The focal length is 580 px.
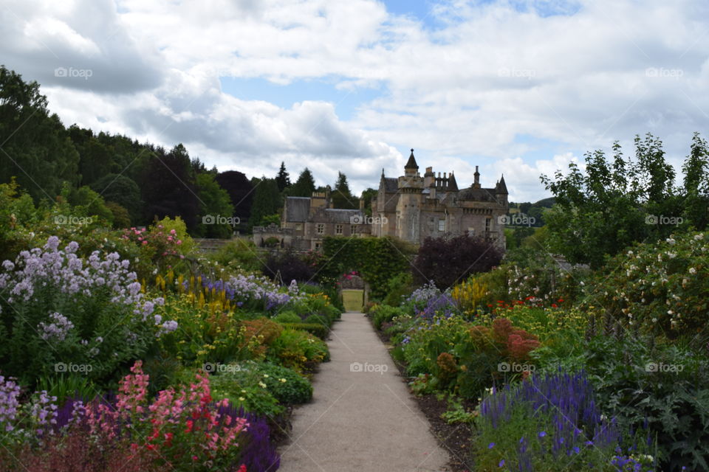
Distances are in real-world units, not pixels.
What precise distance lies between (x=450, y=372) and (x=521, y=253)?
890cm

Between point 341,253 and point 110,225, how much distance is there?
13736 mm

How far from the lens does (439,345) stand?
8.03 metres

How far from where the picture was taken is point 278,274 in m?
21.3

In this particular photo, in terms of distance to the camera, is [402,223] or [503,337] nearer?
[503,337]

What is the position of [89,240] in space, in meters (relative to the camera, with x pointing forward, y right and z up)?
(10.34, -4.70, -0.07)

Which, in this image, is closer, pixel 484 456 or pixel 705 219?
pixel 484 456

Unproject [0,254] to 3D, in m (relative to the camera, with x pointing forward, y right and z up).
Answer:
(6.61, -4.02, -0.21)

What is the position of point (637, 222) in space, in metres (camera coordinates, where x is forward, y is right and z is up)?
(11.68, 5.68, 0.27)

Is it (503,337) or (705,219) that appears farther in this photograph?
(705,219)

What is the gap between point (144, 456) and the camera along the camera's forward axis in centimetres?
333

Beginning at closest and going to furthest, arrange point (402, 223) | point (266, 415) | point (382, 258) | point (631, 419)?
point (631, 419)
point (266, 415)
point (382, 258)
point (402, 223)

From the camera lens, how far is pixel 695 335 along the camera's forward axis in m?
6.50

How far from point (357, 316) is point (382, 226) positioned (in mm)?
27817

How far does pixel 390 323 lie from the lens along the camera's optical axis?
50.6 feet

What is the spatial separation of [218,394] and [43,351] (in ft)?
4.88

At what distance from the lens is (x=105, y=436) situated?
3.35 metres

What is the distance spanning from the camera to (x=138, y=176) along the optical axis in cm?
5625

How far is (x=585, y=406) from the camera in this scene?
4.57 meters

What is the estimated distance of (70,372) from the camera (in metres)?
4.92

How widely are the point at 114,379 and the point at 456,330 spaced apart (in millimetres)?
4907

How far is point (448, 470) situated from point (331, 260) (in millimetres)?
21914

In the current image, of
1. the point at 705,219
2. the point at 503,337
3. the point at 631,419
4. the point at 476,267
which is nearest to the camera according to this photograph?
the point at 631,419
